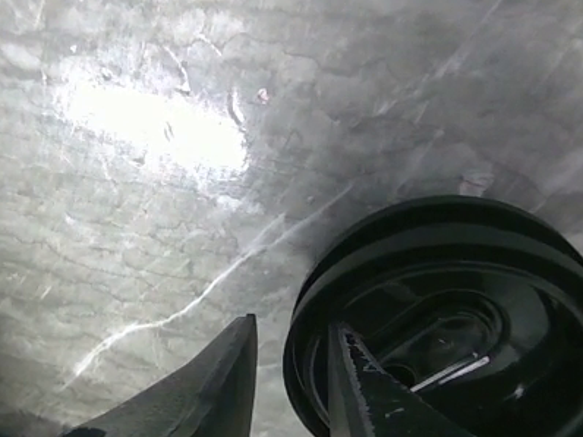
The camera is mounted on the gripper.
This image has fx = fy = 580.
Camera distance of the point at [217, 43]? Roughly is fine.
0.15 meters
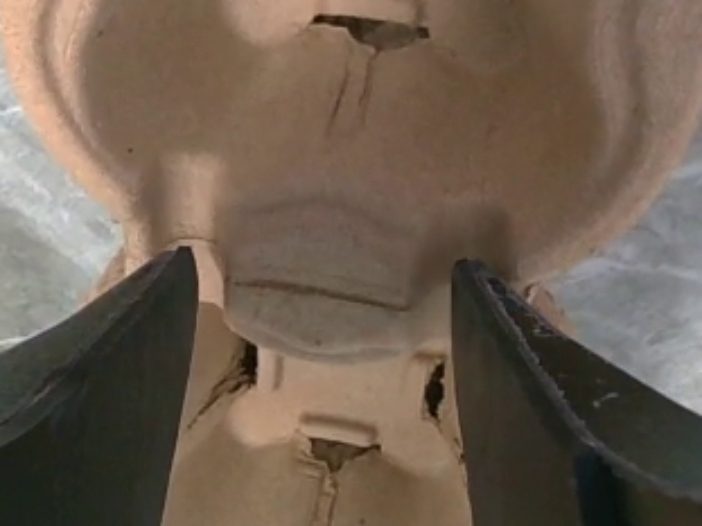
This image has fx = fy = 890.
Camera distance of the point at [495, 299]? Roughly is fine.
0.12 meters
